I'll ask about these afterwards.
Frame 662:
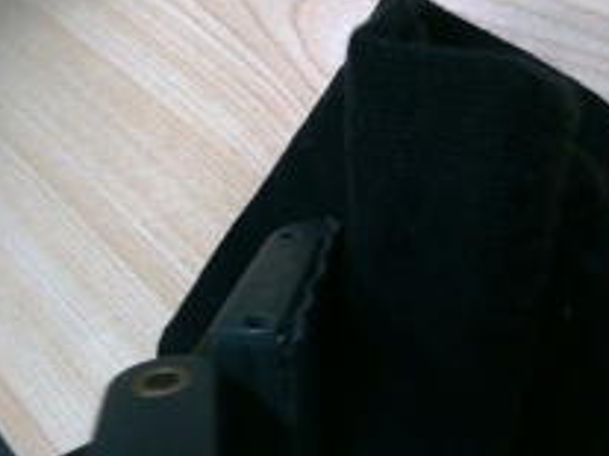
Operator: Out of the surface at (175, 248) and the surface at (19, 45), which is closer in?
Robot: surface at (175, 248)
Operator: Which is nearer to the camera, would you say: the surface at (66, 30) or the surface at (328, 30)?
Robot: surface at (328, 30)
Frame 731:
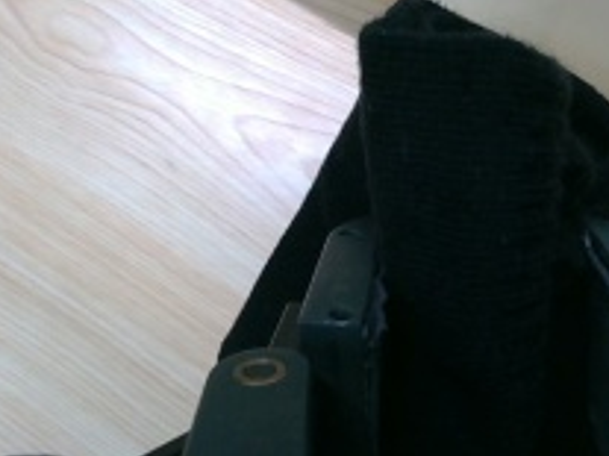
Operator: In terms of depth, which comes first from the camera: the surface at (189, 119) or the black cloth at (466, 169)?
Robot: black cloth at (466, 169)
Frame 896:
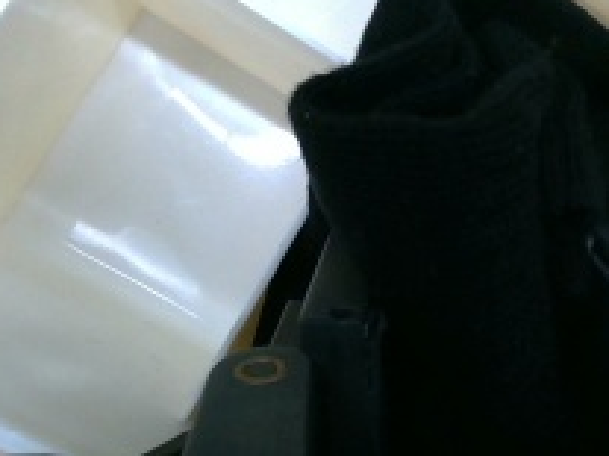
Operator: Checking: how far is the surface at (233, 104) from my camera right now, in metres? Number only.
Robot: 0.155
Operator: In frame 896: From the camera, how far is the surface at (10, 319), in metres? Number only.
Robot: 0.114
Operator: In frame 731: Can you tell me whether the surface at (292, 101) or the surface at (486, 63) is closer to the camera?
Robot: surface at (486, 63)
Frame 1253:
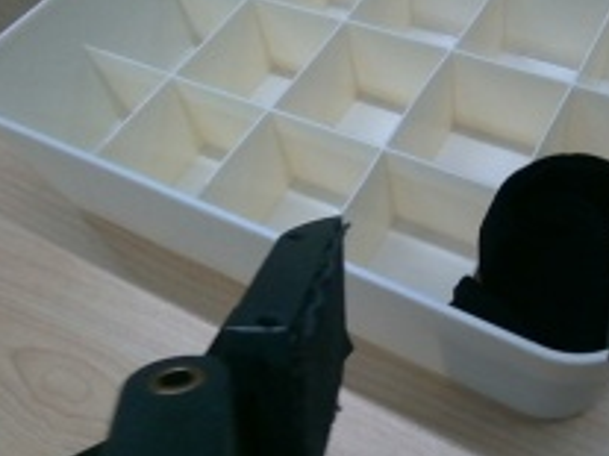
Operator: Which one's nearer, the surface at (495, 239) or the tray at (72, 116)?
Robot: surface at (495, 239)
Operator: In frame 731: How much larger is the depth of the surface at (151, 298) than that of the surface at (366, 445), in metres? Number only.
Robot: 0.138
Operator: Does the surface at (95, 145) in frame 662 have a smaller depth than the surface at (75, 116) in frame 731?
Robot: yes
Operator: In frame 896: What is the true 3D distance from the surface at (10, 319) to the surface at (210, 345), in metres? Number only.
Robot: 0.049
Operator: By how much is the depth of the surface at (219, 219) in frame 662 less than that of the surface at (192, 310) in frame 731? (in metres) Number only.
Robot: 0.055
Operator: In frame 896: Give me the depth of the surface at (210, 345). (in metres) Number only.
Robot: 0.154
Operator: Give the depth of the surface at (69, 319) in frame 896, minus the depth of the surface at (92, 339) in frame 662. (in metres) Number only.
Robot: -0.031
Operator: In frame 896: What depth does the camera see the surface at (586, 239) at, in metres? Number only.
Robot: 0.084
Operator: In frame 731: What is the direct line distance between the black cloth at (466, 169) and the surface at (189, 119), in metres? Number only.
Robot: 0.163
